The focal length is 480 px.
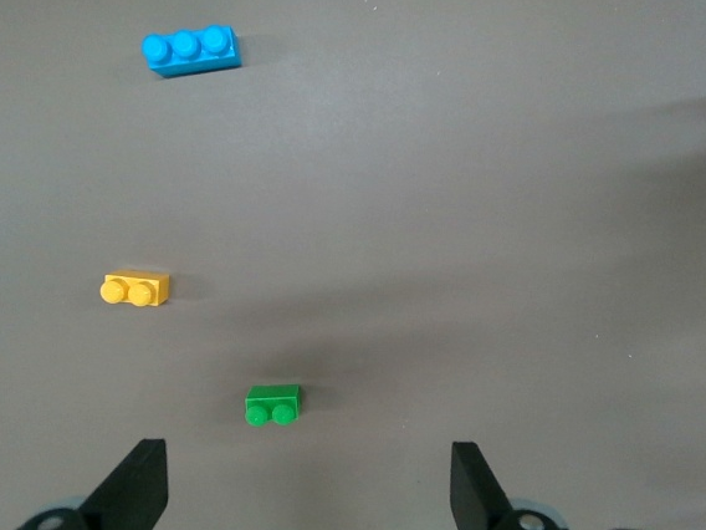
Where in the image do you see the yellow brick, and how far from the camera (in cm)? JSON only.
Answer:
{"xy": [137, 288], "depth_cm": 54.2}

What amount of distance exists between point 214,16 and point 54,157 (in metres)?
0.251

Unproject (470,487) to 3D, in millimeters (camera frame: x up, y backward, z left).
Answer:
(-59, -127, -31)

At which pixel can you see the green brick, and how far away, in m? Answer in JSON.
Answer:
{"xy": [274, 404], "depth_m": 0.584}

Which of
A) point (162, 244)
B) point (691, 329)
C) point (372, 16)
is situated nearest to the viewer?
point (372, 16)

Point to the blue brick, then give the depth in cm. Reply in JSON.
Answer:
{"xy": [192, 49], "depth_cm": 50.3}

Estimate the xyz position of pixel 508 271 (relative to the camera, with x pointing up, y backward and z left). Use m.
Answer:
(-0.009, -0.601, -0.193)

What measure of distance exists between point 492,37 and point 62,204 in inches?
21.39

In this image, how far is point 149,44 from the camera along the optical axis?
49.7 centimetres

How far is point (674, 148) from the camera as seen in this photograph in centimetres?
58.1

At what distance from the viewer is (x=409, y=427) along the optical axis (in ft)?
2.077

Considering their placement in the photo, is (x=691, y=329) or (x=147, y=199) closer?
(x=147, y=199)

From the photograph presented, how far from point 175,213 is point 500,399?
474 millimetres

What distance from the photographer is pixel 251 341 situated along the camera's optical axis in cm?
60.7

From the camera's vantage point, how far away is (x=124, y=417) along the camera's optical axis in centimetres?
62.0

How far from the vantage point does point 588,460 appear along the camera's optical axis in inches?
25.56

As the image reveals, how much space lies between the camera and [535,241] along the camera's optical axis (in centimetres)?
59.6

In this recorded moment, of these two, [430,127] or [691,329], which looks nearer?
[430,127]

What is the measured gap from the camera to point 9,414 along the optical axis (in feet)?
2.012

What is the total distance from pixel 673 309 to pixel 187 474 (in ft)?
2.194
